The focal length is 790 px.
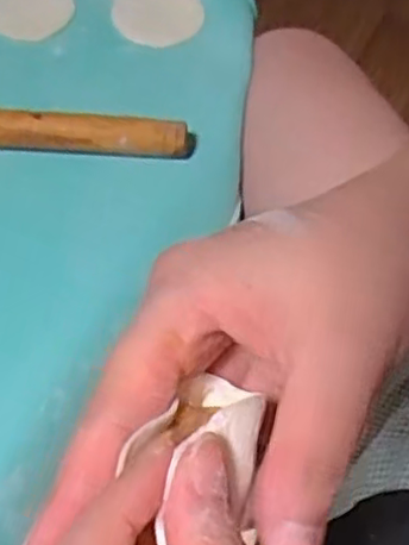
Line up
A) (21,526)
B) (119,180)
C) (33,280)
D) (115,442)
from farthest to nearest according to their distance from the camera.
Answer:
1. (119,180)
2. (33,280)
3. (21,526)
4. (115,442)

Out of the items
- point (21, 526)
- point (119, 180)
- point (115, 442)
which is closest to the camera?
point (115, 442)

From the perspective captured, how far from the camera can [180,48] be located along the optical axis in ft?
2.016

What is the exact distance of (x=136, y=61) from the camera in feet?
1.993

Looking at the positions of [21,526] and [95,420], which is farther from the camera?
[21,526]

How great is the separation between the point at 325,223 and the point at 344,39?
1.454 metres

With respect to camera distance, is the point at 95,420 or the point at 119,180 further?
the point at 119,180

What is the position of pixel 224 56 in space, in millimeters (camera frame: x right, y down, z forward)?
(15, -167, 620)

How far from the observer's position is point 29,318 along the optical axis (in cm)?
48.6

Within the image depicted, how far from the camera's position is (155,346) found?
19.8cm

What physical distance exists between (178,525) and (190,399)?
0.049 meters

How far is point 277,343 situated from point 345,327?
0.68 inches

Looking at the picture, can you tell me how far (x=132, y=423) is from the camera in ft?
0.631

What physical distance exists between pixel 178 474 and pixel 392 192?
10.1 cm

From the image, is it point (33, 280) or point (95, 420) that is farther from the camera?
point (33, 280)

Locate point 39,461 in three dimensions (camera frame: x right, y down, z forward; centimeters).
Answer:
(-9.4, 10.8, 44.0)

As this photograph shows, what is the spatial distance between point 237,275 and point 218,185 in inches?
15.19

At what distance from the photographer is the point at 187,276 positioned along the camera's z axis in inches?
7.99

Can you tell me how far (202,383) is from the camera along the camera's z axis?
218 millimetres

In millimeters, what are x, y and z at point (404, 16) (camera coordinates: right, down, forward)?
(359, -459, 1453)

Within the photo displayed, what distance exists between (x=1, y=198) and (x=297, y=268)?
0.365 meters

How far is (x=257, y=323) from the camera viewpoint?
19.9 centimetres

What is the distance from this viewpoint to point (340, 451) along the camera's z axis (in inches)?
7.43
